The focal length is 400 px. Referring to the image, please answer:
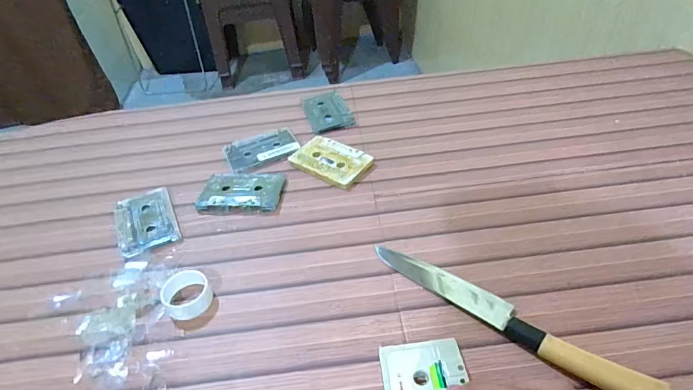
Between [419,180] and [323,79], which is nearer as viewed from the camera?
[419,180]

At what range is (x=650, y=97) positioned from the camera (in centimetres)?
59.6

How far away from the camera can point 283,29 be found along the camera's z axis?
235.0 cm

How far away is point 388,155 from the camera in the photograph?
54.7 centimetres

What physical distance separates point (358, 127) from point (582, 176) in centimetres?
29.9

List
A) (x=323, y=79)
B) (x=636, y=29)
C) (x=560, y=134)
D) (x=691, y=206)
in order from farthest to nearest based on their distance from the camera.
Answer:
(x=323, y=79) → (x=636, y=29) → (x=560, y=134) → (x=691, y=206)

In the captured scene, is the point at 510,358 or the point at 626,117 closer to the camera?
the point at 510,358

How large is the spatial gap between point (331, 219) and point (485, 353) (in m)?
0.21

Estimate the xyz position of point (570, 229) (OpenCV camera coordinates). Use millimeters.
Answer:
(227, 35, 409)

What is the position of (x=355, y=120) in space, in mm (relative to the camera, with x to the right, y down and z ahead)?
(14, -113, 614)

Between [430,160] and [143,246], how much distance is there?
0.36 m

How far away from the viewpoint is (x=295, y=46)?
2.41 meters

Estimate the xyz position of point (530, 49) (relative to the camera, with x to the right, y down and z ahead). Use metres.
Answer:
(0.539, -0.427, 1.187)

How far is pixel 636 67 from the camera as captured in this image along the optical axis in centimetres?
68.9

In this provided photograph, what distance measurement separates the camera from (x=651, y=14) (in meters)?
0.74

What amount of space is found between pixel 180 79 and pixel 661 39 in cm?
233.4

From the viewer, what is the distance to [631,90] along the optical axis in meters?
0.62

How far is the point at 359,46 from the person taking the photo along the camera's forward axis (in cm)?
253.4

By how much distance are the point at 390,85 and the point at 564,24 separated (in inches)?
23.69

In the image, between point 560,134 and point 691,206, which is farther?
point 560,134

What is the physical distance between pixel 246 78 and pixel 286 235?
2137 mm

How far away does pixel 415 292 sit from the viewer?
378mm

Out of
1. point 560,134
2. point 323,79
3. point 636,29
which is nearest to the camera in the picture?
point 560,134
